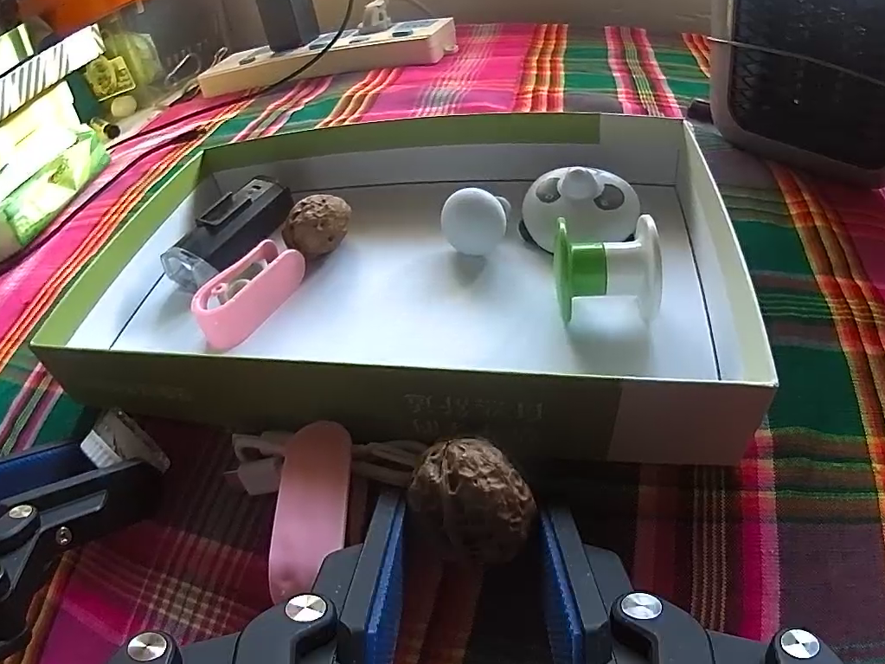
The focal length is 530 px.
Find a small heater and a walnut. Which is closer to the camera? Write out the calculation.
Small heater: pixel (823, 20), depth ~ 16.2 cm
Walnut: pixel (467, 496), depth ~ 10.6 cm
Compare the depths: 10.6 < 16.2
Answer: walnut
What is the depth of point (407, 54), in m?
0.383
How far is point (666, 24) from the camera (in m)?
0.457
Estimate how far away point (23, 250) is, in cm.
29.2
